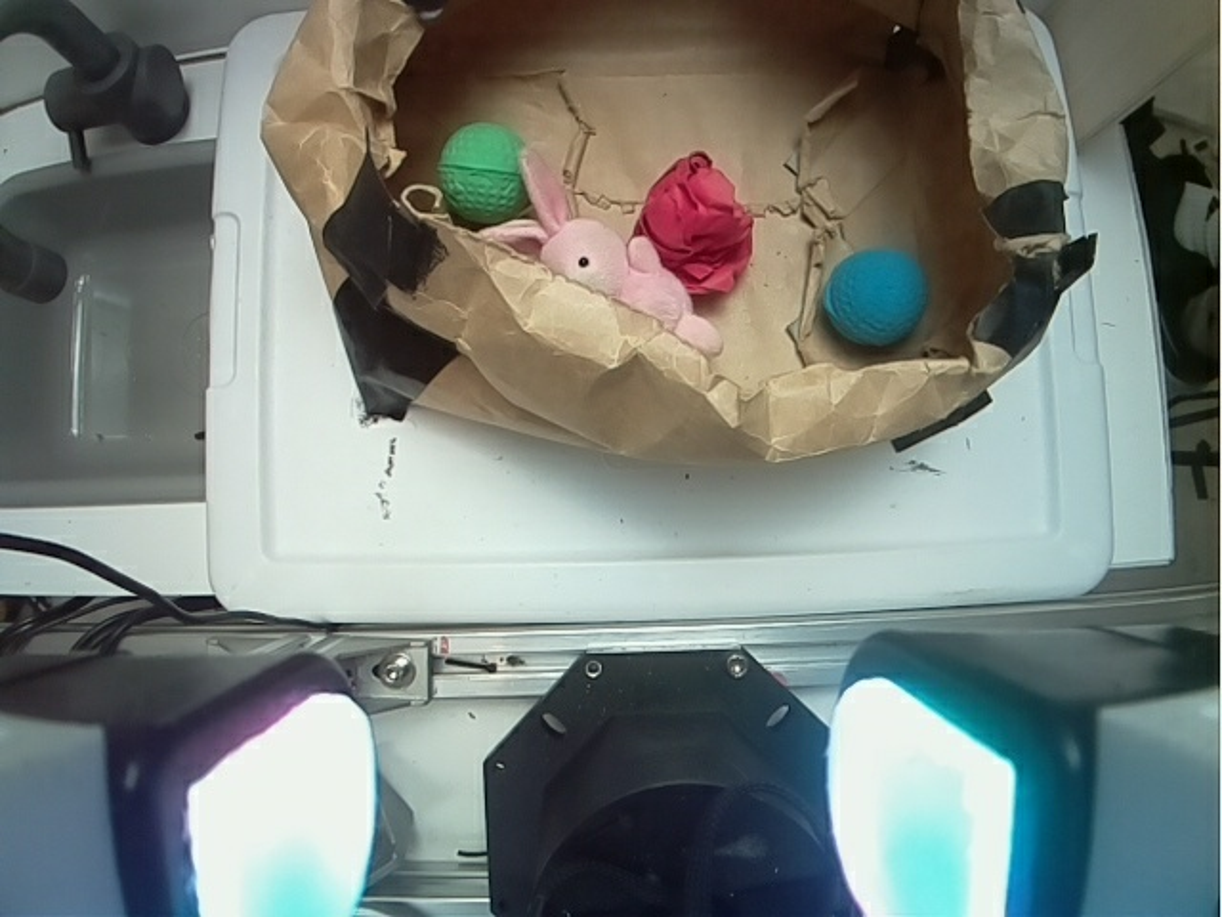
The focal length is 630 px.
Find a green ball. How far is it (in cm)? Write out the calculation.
Pixel: (485, 172)
Opposite edges: (476, 122), (487, 227)
Size in the image = √((487 - 476)² + (227 - 122)²) = 106 px
Physical size ≈ 4.3 cm
Distance = focal length · physical size / size in the image = 630 · 4.3 / 106 = 25.6 cm
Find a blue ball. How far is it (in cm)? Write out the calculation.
Pixel: (879, 298)
Opposite edges: (823, 298), (927, 298)
Size in the image = 927 - 823 = 104 px
Physical size ≈ 4.1 cm
Distance = focal length · physical size / size in the image = 630 · 4.1 / 104 = 24.8 cm
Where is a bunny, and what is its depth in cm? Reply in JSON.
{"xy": [606, 256], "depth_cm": 24.9}
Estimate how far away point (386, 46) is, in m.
0.215
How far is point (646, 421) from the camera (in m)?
0.189
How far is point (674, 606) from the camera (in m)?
0.280
